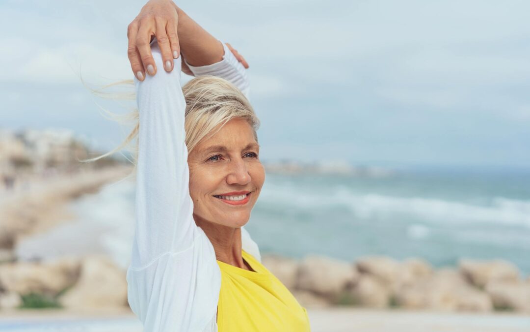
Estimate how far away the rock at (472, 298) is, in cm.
557.4
